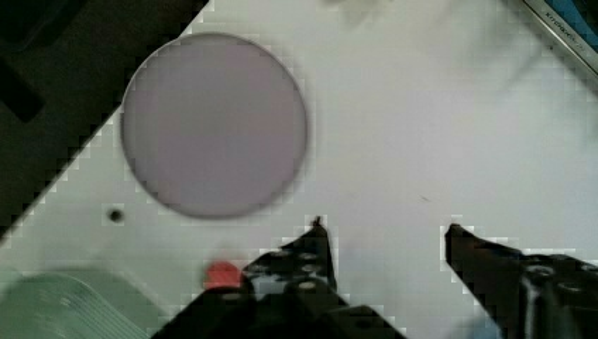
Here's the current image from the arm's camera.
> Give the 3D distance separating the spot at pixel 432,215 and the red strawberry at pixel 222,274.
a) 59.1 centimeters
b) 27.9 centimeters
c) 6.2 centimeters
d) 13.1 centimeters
b)
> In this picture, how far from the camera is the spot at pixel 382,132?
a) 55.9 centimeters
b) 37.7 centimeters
a)
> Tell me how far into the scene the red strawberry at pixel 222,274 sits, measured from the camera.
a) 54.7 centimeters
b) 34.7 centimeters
a)
